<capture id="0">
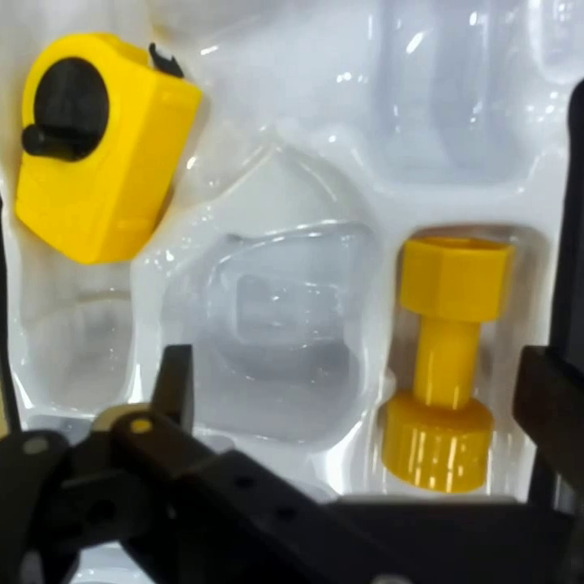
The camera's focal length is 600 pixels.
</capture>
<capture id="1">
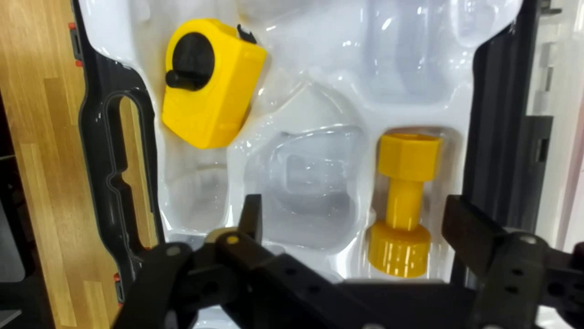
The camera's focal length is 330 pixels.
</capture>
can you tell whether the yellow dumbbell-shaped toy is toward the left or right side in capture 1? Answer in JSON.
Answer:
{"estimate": "right"}
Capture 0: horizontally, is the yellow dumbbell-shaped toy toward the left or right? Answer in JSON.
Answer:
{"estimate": "right"}
